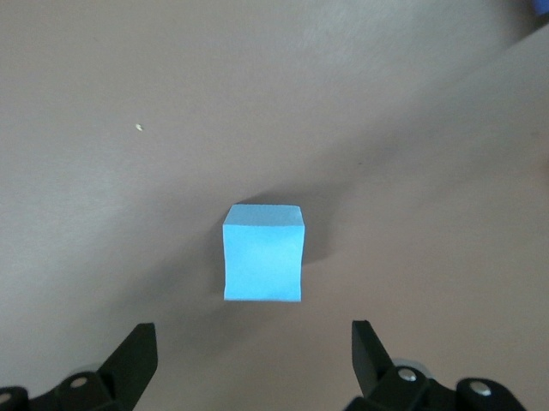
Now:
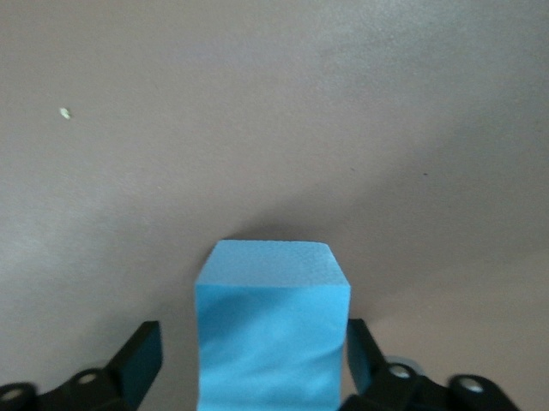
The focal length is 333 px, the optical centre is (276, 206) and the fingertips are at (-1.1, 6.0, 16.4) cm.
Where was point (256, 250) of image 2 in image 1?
[256, 209]
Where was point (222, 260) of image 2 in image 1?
[236, 214]
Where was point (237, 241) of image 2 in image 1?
[244, 205]
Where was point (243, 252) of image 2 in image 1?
[248, 210]
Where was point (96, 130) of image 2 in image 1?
[157, 137]
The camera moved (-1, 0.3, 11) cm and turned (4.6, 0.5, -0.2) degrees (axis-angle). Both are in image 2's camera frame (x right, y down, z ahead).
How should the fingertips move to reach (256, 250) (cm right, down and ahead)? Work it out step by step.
Match in image 1: (256, 209)
Lens distortion: small
Without the rotation = (256, 209) rotated by (-4.6, -0.5, 0.2) degrees = (253, 236)
Parallax in y = 236 - 250 = -14 px
Pixels from centre = 236 - 206 = 30 px
Depth = (focal length * move down - pixels from centre * move ahead) / parallax = (333 * 0.3 - 30 * 11) / (-14) = (99.9 - 330) / (-14) = -230.1 / (-14) = 16.4 cm
Right of the camera = (x - centre x) * depth / focal length = (256 - 276) * 16.4 / 333 = -1.0 cm
Down from the camera = (y - centre y) * depth / focal length = (250 - 206) * 16.4 / 333 = 2.2 cm
From the fingertips = (right, down, depth) - fingertips = (-1.0, 2.2, 16.4) - (-1.1, 6.0, 16.4) = (0.1, -3.8, 0.0) cm
Between the fingers? no
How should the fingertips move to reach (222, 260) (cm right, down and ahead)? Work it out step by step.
Match in image 1: (236, 214)
Lens distortion: small
Without the rotation = (236, 214) rotated by (-4.6, -0.5, 0.2) degrees = (233, 241)
Parallax in y = 241 - 260 = -19 px
Pixels from centre = 241 - 206 = 35 px
Depth = (focal length * move down - pixels from centre * move ahead) / parallax = (333 * 0.3 - 35 * 11) / (-19) = (99.9 - 385) / (-19) = -285.1 / (-19) = 15.0 cm
Right of the camera = (x - centre x) * depth / focal length = (222 - 276) * 15.0 / 333 = -2.4 cm
Down from the camera = (y - centre y) * depth / focal length = (260 - 206) * 15.0 / 333 = 2.4 cm
From the fingertips = (right, down, depth) - fingertips = (-2.4, 2.4, 15.0) - (-1.1, 6.0, 16.4) = (-1.3, -3.6, -1.4) cm
Between the fingers? no
